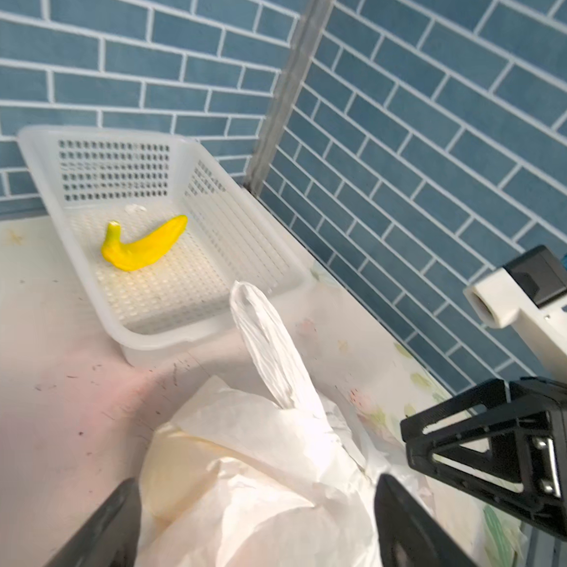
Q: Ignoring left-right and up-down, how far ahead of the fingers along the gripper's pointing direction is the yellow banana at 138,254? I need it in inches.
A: 14.6 in.
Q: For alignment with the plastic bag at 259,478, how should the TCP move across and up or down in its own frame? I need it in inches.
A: 0.2 in to the right, 4.9 in down.
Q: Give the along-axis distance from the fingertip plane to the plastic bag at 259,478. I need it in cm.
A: 9.6 cm.
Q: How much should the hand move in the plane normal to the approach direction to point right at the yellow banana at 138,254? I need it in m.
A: 0.155 m to the left, 0.062 m down.
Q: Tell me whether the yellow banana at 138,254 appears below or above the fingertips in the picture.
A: Above.
